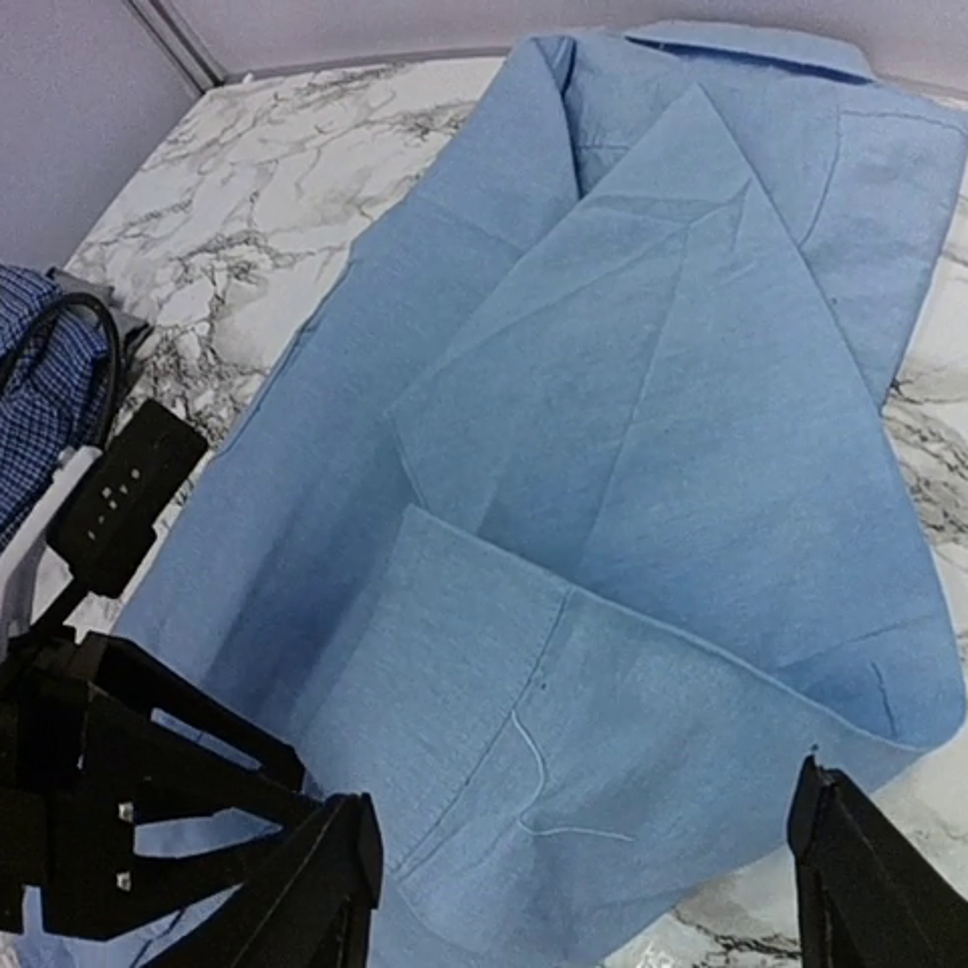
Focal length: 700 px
In normalised coordinates running from -1 at the right edge to +1 at the left edge, is the dark blue checked shirt @ [51, 402]'s horizontal coordinate negative or positive?

Positive

Sorting detections by x descending, would the dark blue checked shirt @ [51, 402] come before or after an object sitting exactly at the image centre?

After

